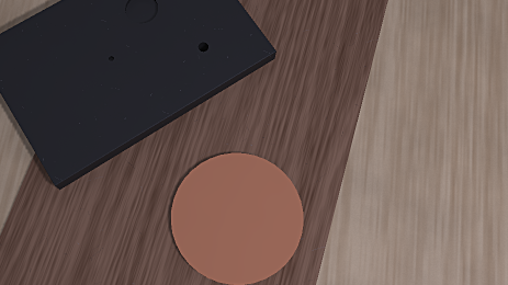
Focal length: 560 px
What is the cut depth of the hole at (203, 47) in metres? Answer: 0.012
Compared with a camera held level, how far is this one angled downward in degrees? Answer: 73
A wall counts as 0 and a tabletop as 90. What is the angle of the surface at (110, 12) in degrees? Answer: 90
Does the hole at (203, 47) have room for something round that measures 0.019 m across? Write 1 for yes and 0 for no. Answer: 0
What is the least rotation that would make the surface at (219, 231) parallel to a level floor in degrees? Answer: 0
